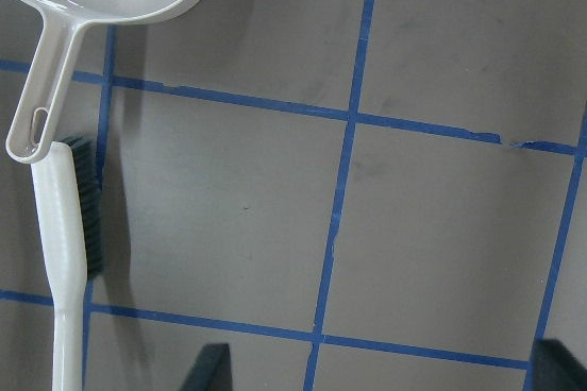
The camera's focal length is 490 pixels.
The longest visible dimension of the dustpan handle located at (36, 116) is thirteen centimetres.
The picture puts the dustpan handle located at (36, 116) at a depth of forty centimetres.
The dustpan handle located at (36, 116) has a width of three centimetres.
